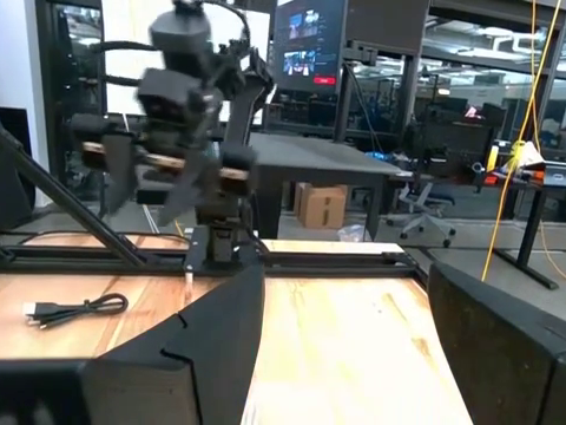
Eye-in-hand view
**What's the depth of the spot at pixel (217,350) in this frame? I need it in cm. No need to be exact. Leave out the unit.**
7

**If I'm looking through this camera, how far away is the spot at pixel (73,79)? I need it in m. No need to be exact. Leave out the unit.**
3.27

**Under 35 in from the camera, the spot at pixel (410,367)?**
yep

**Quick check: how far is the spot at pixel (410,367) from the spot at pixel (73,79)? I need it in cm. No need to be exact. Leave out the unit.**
360

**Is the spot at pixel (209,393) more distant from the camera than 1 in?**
yep

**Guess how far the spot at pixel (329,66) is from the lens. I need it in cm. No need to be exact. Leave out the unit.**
101

